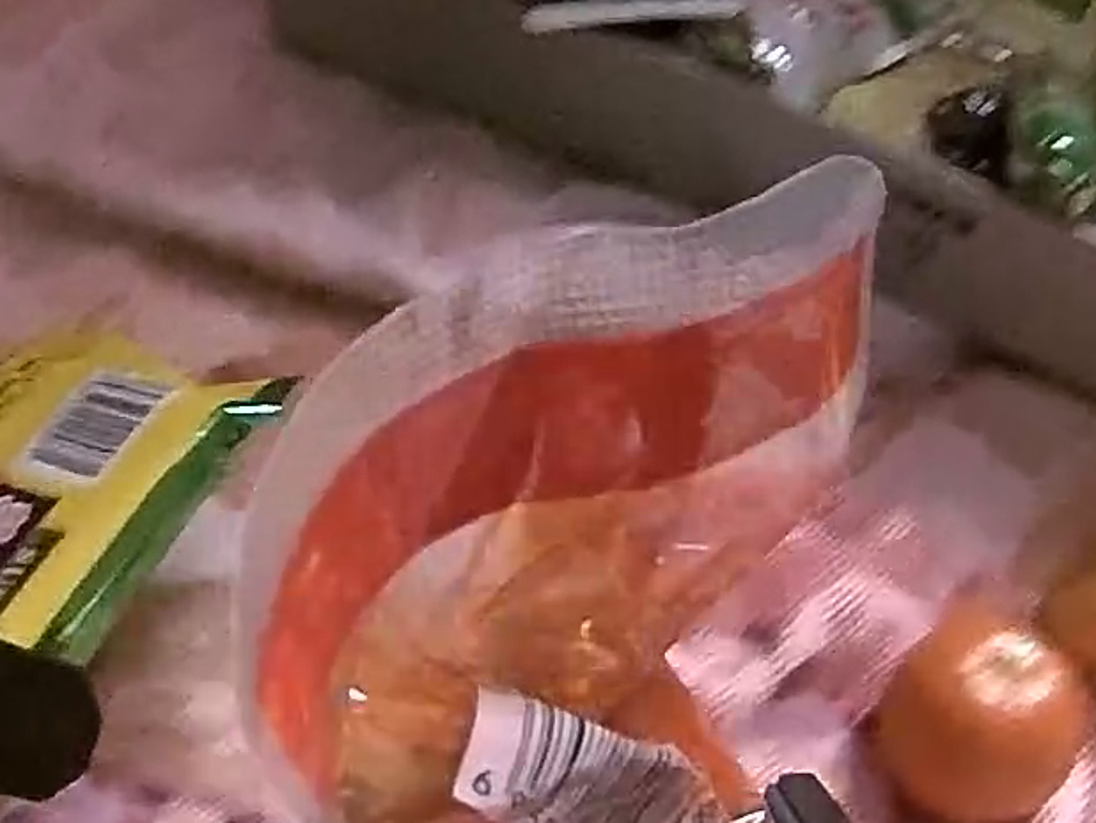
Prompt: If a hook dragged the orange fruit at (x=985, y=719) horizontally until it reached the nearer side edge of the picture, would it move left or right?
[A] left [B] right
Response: [B]

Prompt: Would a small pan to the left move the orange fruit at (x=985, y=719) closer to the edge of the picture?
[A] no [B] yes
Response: [B]

